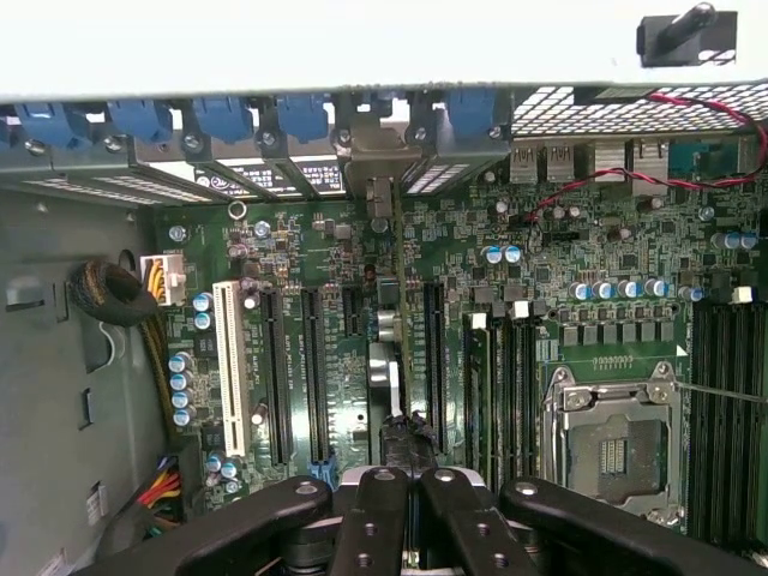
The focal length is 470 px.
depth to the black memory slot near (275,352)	24.0 centimetres
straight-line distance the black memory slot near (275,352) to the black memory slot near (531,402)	13.5 centimetres
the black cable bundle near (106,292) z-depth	17.5 centimetres
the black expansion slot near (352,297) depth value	23.8 centimetres
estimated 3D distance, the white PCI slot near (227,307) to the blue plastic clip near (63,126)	12.3 centimetres
